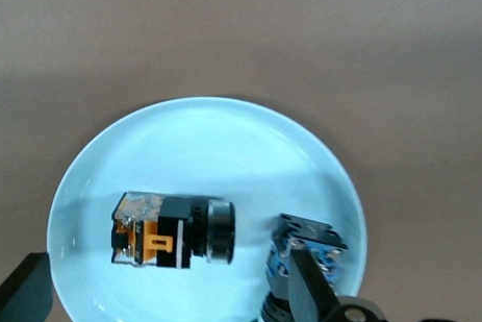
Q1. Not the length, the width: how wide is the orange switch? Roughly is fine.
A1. around 4 centimetres

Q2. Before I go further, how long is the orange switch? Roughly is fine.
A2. around 7 centimetres

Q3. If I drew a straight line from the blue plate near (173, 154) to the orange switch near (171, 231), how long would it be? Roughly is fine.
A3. around 5 centimetres

